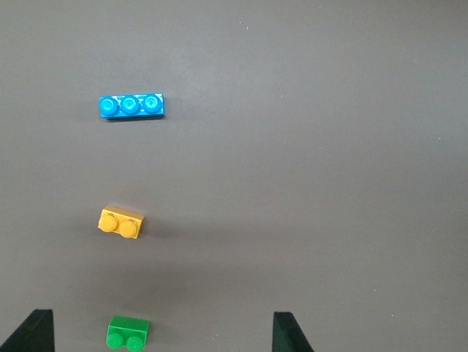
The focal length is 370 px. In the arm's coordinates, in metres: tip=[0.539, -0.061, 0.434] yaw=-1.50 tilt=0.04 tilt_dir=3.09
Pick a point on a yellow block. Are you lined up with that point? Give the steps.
Yellow block: at (116, 220)
Where the gripper would land: (183, 182)
Offset right in the picture ≈ -0.103 m
Offset up in the picture ≈ -0.049 m
Picture right, in the arm's axes = (cos(yaw), sin(yaw)) = (cos(-1.50), sin(-1.50)) = (0.071, -0.997)
Picture up, in the arm's axes = (-sin(yaw), cos(yaw)) = (0.997, 0.071)
Move = offset right · picture right + offset up · picture up = -0.103 · (0.071, -0.997) + (-0.049) · (0.997, 0.071) = (-0.056, 0.099) m
New position = tip + move = (0.539, -0.061) + (-0.056, 0.099) = (0.483, 0.038) m
Length of the move = √((-0.056)² + 0.099²) = 0.114 m
Lined up (within 0.02 m)? 0.114 ≥ 0.02, so no
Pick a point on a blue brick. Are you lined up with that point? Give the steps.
Blue brick: at (119, 106)
Where the gripper would land: (183, 182)
Offset right in the picture ≈ -0.091 m
Offset up in the picture ≈ 0.119 m
Picture right, in the arm's axes = (cos(yaw), sin(yaw)) = (cos(-1.50), sin(-1.50)) = (0.071, -0.997)
Picture up, in the arm's axes = (-sin(yaw), cos(yaw)) = (0.997, 0.071)
Move = offset right · picture right + offset up · picture up = -0.091 · (0.071, -0.997) + 0.119 · (0.997, 0.071) = (0.112, 0.099) m
New position = tip + move = (0.539, -0.061) + (0.112, 0.099) = (0.651, 0.038) m
Length of the move = √(0.112² + 0.099²) = 0.149 m
Lined up (within 0.02 m)? 0.149 ≥ 0.02, so no
